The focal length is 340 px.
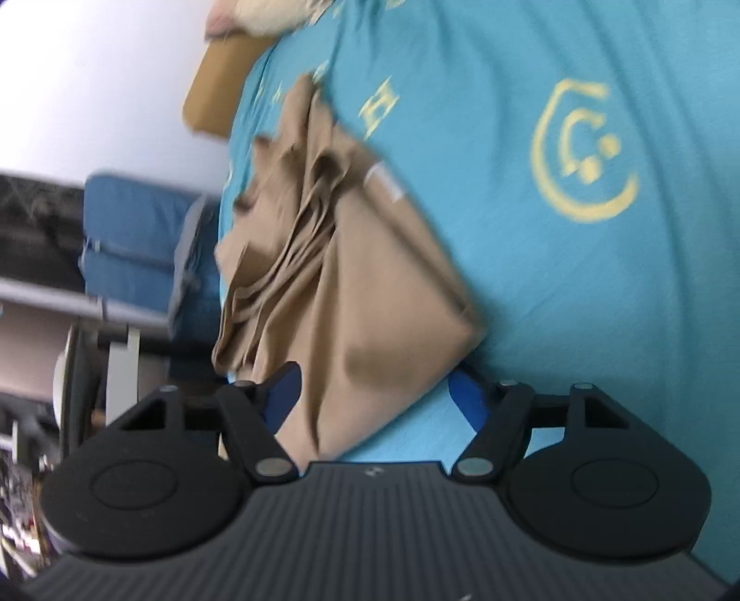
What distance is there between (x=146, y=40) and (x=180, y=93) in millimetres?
234

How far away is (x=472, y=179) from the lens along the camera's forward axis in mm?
181

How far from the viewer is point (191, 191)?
118.9 cm

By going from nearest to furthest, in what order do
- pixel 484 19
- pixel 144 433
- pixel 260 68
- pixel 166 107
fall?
pixel 144 433 < pixel 484 19 < pixel 260 68 < pixel 166 107

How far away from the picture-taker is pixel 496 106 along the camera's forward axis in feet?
0.580

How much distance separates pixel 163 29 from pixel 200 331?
106.0 centimetres

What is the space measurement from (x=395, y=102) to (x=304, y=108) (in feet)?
0.446

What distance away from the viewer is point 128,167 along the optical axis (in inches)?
39.37

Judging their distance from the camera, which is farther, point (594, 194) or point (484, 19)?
point (484, 19)

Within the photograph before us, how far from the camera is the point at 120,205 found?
105.4 centimetres

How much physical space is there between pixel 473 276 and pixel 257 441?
0.135 m

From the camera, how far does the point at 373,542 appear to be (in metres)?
0.038

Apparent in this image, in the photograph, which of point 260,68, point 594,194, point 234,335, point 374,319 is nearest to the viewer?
point 594,194

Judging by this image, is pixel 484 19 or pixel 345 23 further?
pixel 345 23

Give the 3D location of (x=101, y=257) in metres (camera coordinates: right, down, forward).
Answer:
(-1.247, -0.113, 1.197)

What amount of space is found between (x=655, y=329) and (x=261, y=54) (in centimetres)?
98.2

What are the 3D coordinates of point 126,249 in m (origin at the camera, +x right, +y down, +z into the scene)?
(-1.088, -0.143, 1.213)

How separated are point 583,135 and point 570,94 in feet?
0.095

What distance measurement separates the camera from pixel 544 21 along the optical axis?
0.492 feet

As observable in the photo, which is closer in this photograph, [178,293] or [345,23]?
[345,23]

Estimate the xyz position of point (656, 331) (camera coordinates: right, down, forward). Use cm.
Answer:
(10.7, 1.9, 9.7)

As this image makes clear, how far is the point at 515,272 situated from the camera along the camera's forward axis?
0.152 meters

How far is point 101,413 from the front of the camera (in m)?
0.582
